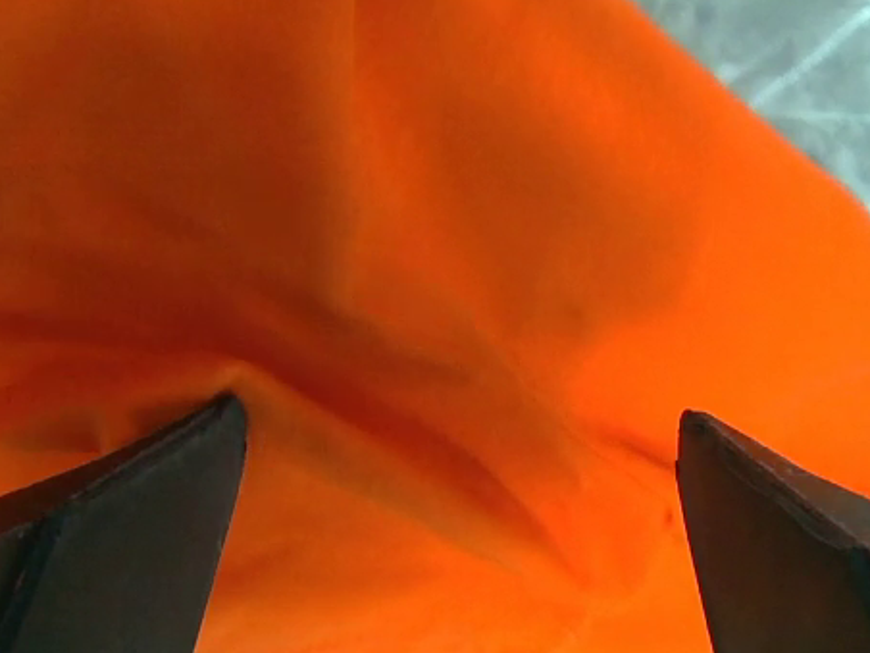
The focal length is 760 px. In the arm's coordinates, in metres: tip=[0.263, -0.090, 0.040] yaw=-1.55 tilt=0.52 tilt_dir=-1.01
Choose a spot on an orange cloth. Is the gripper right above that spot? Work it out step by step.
Orange cloth: pixel (322, 145)
Where the gripper would land: (420, 364)
Error right in the picture ≈ -0.016 m
Error up in the picture ≈ 0.052 m
Picture right, in the arm's axes = (cos(yaw), sin(yaw)) = (cos(-1.55), sin(-1.55)) = (0.021, -1.000)
Picture up, in the arm's axes = (-sin(yaw), cos(yaw)) = (1.000, 0.021)
Move = error right · picture right + error up · picture up = -0.016 · (0.021, -1.000) + 0.052 · (1.000, 0.021) = (0.052, 0.017) m
New position = tip + move = (0.263, -0.090) + (0.052, 0.017) = (0.315, -0.073) m
Distance to move = √(0.052² + 0.017²) = 0.055 m
Lined up (within 0.02 m)? 0.055 ≥ 0.02, so no
